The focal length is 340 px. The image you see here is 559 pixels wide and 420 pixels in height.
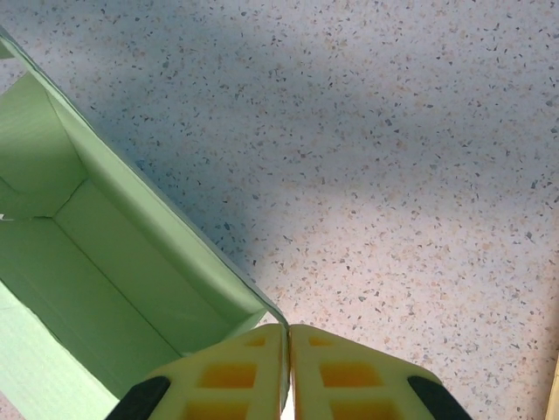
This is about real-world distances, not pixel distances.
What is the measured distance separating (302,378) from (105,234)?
0.623ft

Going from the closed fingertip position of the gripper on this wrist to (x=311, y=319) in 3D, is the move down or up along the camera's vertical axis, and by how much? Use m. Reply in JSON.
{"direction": "down", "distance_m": 0.033}

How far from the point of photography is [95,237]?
21.3 centimetres

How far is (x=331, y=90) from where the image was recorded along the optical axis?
0.223 meters

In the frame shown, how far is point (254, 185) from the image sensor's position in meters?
0.223

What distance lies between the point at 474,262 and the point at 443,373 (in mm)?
72

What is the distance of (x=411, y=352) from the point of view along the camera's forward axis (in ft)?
0.695

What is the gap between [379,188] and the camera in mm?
218

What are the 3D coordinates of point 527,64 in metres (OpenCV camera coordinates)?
(0.157, -0.095, 0.215)

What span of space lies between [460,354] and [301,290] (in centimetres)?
10.6

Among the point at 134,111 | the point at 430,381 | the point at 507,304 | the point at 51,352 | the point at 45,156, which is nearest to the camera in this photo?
the point at 430,381

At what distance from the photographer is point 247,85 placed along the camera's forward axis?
227 mm

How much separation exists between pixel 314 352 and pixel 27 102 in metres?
0.153

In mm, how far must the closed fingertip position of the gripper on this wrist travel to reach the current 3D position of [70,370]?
81

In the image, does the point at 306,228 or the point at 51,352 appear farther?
the point at 306,228

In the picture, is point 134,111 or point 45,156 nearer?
point 45,156

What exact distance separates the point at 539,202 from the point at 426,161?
74 mm

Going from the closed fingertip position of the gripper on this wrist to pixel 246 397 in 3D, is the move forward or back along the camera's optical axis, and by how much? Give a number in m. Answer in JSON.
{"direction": "back", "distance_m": 0.035}

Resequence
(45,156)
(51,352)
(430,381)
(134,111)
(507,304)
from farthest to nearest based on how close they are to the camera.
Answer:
(134,111) → (507,304) → (45,156) → (51,352) → (430,381)

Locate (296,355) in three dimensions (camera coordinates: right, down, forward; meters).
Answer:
(0.003, 0.030, 0.072)

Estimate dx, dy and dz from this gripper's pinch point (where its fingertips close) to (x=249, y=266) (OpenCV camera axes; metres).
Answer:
(-0.022, -0.001, 0.128)

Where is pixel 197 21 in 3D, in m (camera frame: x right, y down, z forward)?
(-0.057, -0.131, 0.231)

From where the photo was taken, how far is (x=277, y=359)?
7.0 cm

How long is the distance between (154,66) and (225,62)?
50 millimetres

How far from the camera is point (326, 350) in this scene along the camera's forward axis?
0.241 feet

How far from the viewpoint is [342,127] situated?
0.221 m

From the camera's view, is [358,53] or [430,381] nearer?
[430,381]
